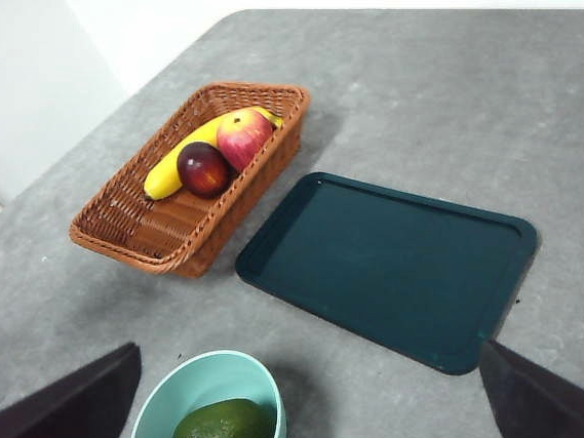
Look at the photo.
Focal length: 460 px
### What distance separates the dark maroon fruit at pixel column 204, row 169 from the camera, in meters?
0.534 m

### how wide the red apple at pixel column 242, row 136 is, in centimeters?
6.7 cm

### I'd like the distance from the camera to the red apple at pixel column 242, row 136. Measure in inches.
20.9 in

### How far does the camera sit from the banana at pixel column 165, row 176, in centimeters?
56.5 cm

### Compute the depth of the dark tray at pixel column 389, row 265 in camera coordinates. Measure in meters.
0.438 m

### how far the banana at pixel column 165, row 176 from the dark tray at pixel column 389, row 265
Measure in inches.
11.8 in

